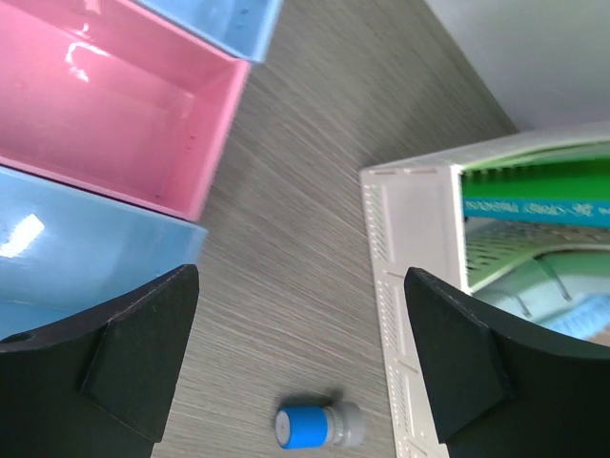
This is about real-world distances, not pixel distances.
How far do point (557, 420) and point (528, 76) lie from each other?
1.224 ft

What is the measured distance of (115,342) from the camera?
0.086 metres

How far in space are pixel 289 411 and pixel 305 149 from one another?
19.0 centimetres

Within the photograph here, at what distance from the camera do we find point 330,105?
275mm

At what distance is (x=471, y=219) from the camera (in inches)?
13.90

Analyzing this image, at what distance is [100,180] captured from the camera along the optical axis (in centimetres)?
20.3

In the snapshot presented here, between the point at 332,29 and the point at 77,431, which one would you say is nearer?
the point at 77,431

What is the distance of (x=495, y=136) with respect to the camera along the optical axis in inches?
14.89

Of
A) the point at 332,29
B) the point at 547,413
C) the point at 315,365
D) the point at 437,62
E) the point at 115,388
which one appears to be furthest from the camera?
the point at 437,62

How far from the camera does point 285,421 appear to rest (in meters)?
0.268

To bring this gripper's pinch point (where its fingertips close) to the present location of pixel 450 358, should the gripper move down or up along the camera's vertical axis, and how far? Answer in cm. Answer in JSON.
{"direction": "down", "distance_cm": 1.8}

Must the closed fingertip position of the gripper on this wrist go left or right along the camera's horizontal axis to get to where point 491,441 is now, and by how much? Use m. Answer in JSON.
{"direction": "right", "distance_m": 0.043}

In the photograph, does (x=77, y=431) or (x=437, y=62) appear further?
(x=437, y=62)

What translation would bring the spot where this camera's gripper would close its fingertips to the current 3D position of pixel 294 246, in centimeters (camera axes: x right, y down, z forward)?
(-0.6, -0.5, 12.3)

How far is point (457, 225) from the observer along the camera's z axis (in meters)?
0.228

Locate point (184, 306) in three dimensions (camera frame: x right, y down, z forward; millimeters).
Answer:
(-44, 28, 133)

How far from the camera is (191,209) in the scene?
166 mm

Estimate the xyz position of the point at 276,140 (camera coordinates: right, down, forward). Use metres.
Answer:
(-0.020, -0.060, 0.257)

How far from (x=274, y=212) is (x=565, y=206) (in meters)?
0.197

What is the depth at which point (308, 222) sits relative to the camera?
0.276 meters

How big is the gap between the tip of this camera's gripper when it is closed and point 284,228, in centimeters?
12.0

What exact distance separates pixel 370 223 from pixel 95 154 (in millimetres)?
196

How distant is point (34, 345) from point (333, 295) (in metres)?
0.242

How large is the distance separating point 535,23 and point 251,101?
24.2cm

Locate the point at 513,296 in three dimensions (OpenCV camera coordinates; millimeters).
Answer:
(136, 44, 244)

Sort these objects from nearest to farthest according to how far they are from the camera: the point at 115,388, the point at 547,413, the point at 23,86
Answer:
the point at 547,413, the point at 115,388, the point at 23,86

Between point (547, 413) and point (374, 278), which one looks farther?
point (374, 278)
